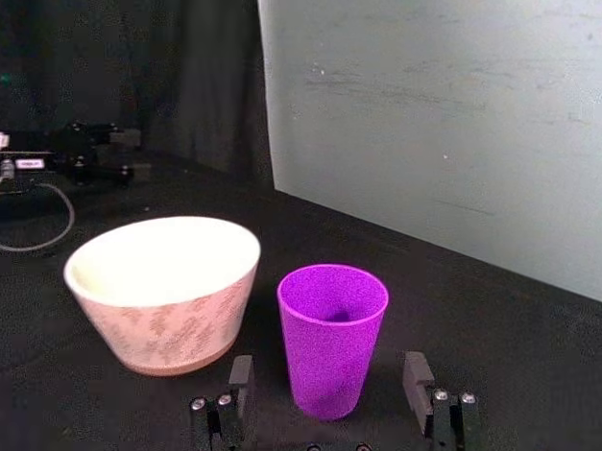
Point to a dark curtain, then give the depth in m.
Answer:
(122, 74), 0.815 m

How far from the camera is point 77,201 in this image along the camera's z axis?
1.925ft

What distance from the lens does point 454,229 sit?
76.0 cm

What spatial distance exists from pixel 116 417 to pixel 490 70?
27.66 inches

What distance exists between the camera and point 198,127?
95.3cm

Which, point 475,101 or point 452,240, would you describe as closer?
point 475,101

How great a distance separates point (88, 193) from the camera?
2.035 feet

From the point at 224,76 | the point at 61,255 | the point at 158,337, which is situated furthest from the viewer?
the point at 224,76

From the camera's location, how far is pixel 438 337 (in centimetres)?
33.0

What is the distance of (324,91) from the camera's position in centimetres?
87.8

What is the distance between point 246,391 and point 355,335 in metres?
0.083

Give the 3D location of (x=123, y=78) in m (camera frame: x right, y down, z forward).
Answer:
(-0.386, -0.321, 0.820)

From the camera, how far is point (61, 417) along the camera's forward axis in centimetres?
24.1

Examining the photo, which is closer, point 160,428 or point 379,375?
point 160,428

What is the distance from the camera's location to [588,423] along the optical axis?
0.840 feet

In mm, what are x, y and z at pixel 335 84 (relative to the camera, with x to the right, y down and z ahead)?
(78, -317, 852)

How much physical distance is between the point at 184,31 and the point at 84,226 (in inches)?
22.56

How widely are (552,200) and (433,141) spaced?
0.756ft
